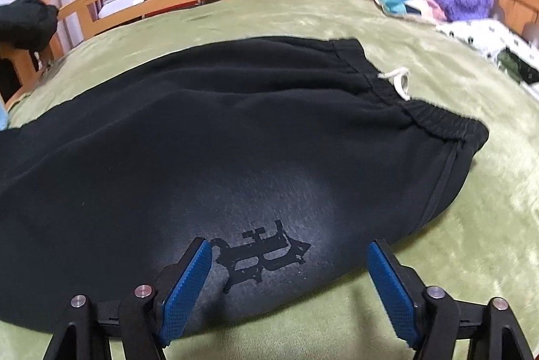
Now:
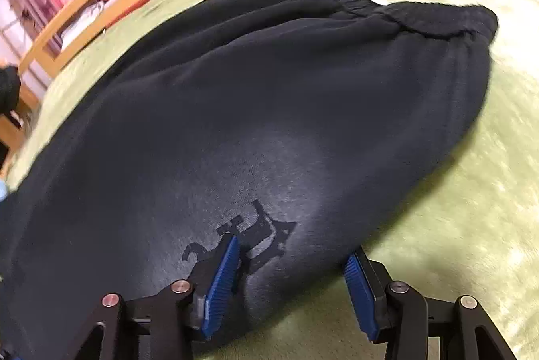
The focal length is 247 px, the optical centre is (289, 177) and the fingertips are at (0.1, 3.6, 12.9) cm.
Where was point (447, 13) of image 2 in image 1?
[450, 121]
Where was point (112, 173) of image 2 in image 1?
[156, 159]
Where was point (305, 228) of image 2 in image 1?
[321, 249]
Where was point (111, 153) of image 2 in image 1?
[161, 143]
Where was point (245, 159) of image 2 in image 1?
[279, 188]
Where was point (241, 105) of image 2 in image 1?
[284, 147]
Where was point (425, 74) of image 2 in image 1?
[420, 164]
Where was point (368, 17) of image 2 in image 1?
[390, 106]
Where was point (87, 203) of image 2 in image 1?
[118, 175]
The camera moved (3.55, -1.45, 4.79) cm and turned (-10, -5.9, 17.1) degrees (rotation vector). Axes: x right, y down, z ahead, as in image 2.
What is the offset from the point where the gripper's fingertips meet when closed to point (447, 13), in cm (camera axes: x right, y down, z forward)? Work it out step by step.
Match in image 1: (450, 121)
Lens distortion: too large to triangulate
Depth: about 14.2 cm
Right of the camera: about 13.3 cm
Down from the camera: about -13.8 cm
Offset = (right, down, depth) - fingertips = (13.3, -13.8, 14.2) - (0.1, 3.6, 12.9) = (13.2, -17.4, 1.3) cm
Would the fingertips close on that exact spot? no
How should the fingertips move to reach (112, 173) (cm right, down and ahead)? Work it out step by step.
Match in image 1: (156, 159)
Lens distortion: too large to triangulate
Depth: about 15.8 cm
Right of the camera: about -13.9 cm
Down from the camera: about -0.3 cm
Offset = (right, down, depth) - fingertips = (-13.9, -0.3, 15.8) - (0.1, 3.6, 12.9) = (-14.0, -3.9, 2.9) cm
Would the fingertips close on that exact spot? no
